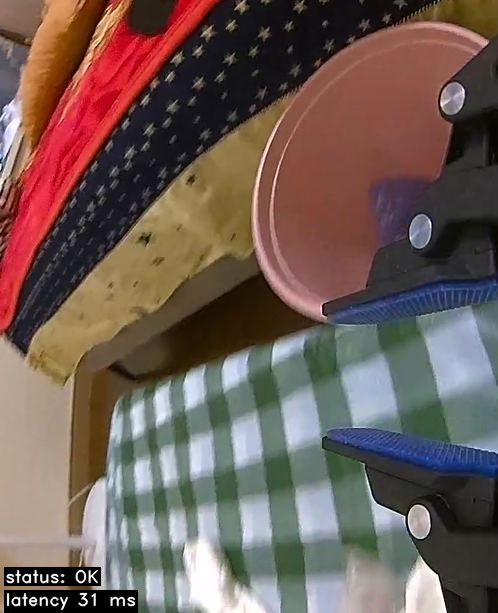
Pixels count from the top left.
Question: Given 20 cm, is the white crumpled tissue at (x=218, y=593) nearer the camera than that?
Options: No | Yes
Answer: No

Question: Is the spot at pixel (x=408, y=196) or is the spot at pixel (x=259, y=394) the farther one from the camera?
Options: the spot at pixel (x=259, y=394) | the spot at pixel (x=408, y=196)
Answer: the spot at pixel (x=408, y=196)

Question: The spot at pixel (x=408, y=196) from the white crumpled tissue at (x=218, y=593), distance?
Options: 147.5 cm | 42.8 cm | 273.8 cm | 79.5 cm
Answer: 42.8 cm

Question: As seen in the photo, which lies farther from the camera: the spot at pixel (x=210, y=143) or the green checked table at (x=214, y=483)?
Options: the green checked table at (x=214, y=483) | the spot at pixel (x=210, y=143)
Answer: the spot at pixel (x=210, y=143)

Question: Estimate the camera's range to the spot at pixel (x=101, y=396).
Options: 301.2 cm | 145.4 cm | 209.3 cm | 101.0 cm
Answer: 145.4 cm

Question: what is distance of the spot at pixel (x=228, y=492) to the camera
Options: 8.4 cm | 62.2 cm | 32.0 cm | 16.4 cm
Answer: 32.0 cm

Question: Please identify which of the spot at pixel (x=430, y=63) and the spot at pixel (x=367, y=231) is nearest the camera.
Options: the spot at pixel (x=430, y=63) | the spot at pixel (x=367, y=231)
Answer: the spot at pixel (x=430, y=63)

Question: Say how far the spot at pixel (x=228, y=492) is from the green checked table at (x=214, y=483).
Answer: 2.1 cm.

